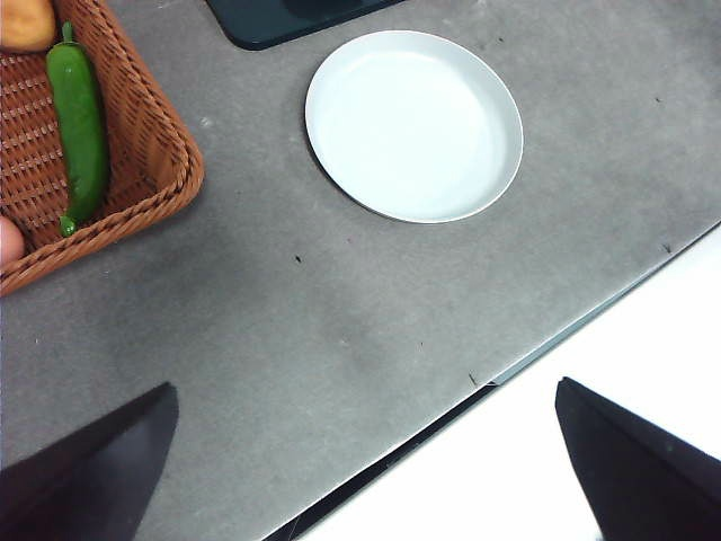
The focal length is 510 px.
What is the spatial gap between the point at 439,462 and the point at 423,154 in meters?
0.245

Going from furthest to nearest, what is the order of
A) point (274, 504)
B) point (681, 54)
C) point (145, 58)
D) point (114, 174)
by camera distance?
point (681, 54)
point (145, 58)
point (114, 174)
point (274, 504)

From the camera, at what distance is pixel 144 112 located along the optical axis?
34.5 centimetres

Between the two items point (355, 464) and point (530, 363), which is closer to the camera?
point (355, 464)

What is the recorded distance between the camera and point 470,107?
459 millimetres

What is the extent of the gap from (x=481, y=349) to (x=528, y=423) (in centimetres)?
6.2

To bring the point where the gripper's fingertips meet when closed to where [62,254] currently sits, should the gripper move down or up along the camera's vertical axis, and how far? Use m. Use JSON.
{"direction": "up", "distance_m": 0.040}

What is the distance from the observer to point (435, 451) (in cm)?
35.7

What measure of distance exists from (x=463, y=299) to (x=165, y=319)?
0.220 meters

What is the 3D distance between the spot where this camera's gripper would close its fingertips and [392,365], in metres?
0.253

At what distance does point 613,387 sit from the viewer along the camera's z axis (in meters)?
0.397

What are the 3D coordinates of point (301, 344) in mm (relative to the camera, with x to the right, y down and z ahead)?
(-49, 53, 366)

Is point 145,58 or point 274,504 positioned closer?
point 274,504

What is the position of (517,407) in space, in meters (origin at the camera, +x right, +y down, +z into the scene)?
(0.110, 0.101, 0.378)

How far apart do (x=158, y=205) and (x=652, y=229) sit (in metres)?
0.405

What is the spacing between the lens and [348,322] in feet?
1.239

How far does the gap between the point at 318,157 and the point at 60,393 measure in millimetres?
243

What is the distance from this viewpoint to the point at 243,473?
1.089 feet

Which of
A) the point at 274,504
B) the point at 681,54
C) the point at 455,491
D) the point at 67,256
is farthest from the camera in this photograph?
the point at 681,54

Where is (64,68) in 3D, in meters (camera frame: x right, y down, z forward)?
(-0.212, -0.142, 0.358)

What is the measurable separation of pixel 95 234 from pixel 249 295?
107 millimetres

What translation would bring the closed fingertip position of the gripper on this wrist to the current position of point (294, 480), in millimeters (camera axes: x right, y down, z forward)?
(-50, 108, 213)

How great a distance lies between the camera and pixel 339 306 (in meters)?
0.381

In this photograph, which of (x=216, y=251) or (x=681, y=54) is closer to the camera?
(x=216, y=251)

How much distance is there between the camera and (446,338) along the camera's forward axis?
15.22 inches

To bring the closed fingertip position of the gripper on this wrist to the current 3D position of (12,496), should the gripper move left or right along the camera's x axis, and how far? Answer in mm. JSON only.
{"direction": "left", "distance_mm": 54}

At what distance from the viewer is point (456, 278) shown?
0.405 metres
